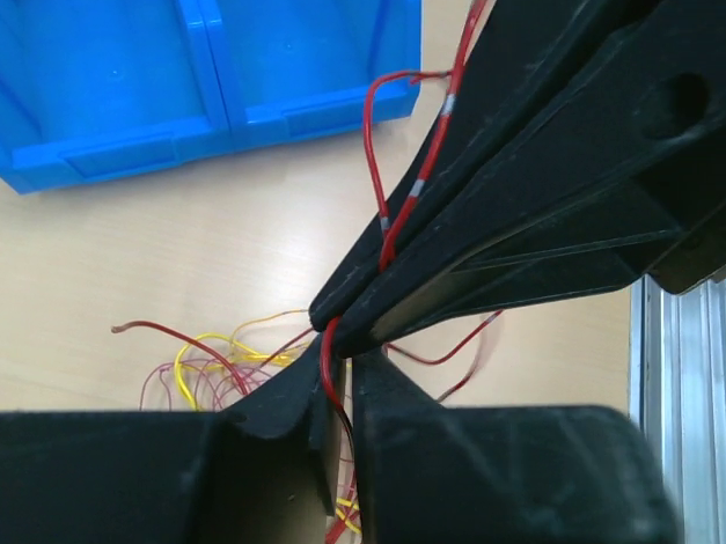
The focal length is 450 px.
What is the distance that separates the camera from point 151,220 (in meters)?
0.35

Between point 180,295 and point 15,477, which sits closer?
point 15,477

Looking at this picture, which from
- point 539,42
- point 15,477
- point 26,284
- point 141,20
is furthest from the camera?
point 141,20

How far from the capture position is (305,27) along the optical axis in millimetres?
432

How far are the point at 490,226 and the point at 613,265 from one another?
5.4 centimetres

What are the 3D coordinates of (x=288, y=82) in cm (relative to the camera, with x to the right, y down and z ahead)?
(-6.7, -17.0, 40.8)

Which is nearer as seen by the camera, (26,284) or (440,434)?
(440,434)

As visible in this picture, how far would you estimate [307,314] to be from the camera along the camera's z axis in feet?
1.13

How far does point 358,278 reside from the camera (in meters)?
0.10

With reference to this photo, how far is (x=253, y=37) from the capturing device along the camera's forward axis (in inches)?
16.48

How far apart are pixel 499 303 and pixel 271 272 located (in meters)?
0.26

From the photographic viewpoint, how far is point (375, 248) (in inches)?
3.81

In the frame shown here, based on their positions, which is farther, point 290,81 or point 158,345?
point 290,81

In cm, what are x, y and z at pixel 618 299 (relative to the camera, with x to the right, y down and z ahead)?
(22.5, 2.4, 39.3)

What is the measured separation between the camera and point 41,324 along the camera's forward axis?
31.5 cm

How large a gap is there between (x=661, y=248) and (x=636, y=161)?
4.7 centimetres

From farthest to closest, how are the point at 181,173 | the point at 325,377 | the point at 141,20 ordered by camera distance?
the point at 141,20 → the point at 181,173 → the point at 325,377

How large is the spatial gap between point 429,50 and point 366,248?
421 mm

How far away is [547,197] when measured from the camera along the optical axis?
0.07 metres

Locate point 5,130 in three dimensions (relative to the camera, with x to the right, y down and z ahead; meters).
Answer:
(-0.232, -0.092, 0.295)

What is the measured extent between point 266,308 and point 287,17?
28.4 centimetres

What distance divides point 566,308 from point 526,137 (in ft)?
1.13

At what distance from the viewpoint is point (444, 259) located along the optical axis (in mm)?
86
